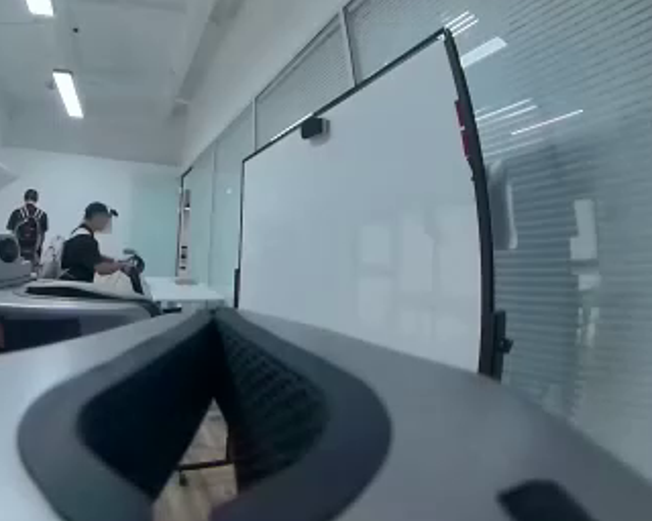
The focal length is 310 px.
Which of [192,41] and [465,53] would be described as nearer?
[465,53]

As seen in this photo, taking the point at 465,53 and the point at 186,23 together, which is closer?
the point at 465,53

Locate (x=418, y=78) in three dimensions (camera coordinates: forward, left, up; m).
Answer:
(0.659, -0.242, 0.399)

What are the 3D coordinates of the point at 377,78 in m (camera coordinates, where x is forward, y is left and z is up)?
(0.754, -0.167, 0.466)

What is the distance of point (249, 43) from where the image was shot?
6.703ft

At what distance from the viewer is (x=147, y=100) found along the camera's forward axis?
3.459 meters

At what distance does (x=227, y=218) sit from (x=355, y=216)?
2.070 m

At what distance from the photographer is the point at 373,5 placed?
3.543 ft

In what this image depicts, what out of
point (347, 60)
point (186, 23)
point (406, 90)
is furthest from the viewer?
point (186, 23)

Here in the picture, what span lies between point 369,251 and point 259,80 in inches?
68.68

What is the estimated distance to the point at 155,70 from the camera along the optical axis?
2.797 m

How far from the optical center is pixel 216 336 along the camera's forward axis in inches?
4.47

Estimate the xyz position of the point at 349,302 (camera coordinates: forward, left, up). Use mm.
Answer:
(932, -66, -117)

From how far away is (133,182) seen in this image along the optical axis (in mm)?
3870

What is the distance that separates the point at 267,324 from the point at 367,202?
2.523 ft

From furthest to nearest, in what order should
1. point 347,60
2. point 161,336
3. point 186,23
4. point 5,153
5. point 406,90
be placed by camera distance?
point 5,153, point 186,23, point 347,60, point 406,90, point 161,336

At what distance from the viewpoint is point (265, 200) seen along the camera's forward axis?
1.329 metres

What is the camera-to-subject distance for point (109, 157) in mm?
3592

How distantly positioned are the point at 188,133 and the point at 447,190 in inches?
164.16

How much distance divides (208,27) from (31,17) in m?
1.831

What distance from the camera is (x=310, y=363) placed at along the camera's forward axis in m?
0.085

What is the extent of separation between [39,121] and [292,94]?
428.7 centimetres

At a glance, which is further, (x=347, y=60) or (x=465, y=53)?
(x=347, y=60)
